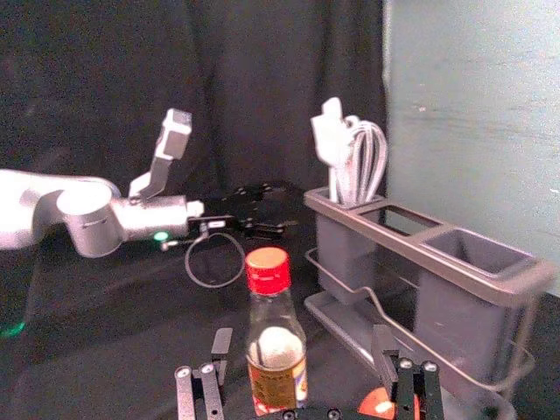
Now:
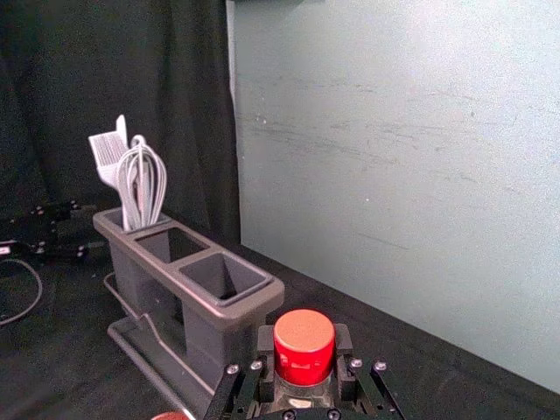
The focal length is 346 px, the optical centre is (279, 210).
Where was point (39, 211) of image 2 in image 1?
[242, 192]
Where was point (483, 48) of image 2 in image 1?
out of view
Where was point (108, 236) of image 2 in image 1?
[325, 212]
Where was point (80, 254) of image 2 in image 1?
[279, 230]
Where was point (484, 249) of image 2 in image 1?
out of view
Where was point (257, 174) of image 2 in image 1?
[409, 165]
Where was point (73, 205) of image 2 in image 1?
[266, 187]
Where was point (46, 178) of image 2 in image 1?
[219, 168]
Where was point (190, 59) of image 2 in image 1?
[346, 50]
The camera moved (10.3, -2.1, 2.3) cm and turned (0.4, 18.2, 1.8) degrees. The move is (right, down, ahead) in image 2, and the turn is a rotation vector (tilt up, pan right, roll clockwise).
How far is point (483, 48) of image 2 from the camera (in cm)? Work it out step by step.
Match in image 1: out of view, so can't triangulate
Depth by eye ≈ 56.7 cm
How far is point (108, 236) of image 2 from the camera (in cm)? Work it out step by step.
Match in image 1: (325, 212)
Lens distortion: small
Without the rotation = (325, 212) rotated by (-0.4, -18.2, -1.8) degrees = (214, 215)
Shift in x = 214 - 108 = 106 px
Pixels from centre = 214 - 279 = -65 px
Depth = (focal length * move right - pixels from centre * move ahead) / shift = (346 * 10.3 - (-65) * 2.3) / 106 = (3563.8 - (-149.5)) / 106 = 3713.3 / 106 = 35.0 cm
